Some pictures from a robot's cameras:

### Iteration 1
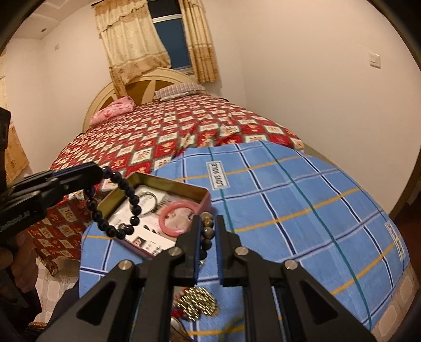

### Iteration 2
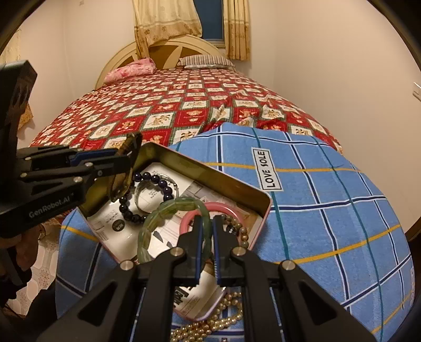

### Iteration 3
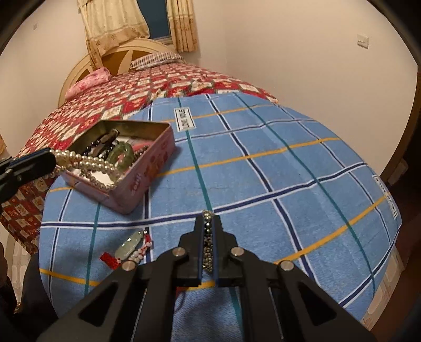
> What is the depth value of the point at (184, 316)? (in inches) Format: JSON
{"result_in": 4.1}
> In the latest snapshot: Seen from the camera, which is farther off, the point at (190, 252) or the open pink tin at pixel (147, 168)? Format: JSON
{"result": "open pink tin at pixel (147, 168)"}
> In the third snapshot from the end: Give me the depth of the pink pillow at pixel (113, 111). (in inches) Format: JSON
{"result_in": 60.9}
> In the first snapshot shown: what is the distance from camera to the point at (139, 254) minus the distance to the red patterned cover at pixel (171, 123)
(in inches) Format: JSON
{"result_in": -24.8}
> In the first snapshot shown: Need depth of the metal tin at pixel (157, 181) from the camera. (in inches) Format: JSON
{"result_in": 13.2}
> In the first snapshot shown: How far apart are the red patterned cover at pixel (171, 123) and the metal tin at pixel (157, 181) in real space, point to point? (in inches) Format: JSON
{"result_in": 23.9}
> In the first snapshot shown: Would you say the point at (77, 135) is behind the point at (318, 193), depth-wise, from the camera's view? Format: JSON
{"result": true}
